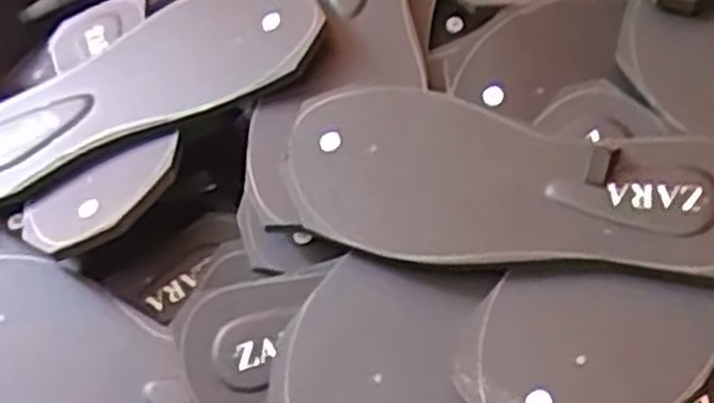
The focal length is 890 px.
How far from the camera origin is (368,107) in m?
0.494

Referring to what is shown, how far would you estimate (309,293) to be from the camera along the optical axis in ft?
1.542

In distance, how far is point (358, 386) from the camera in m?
0.435

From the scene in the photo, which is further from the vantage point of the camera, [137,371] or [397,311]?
[137,371]

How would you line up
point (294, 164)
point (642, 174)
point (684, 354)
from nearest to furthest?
1. point (684, 354)
2. point (642, 174)
3. point (294, 164)

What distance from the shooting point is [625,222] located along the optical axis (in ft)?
1.399

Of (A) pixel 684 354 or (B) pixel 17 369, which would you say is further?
(B) pixel 17 369

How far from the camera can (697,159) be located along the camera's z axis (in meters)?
0.429

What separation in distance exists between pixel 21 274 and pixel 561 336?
1.055 feet

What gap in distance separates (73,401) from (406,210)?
21.2 cm

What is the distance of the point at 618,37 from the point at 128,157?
0.292m

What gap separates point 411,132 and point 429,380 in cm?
13.4

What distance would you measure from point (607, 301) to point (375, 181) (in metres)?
0.133

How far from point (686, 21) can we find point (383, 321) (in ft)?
0.775

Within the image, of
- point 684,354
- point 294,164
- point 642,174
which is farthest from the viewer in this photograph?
point 294,164

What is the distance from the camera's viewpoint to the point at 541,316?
420 millimetres

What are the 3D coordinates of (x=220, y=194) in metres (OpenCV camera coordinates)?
(-0.087, -0.005, 0.568)

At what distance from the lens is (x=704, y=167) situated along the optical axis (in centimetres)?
42.6

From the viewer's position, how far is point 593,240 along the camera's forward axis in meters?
0.427

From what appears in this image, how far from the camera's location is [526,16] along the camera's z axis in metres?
0.518

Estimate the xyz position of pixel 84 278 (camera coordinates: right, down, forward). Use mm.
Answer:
(-162, 46, 536)

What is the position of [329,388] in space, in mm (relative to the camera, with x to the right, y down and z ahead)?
(-13, 91, 436)
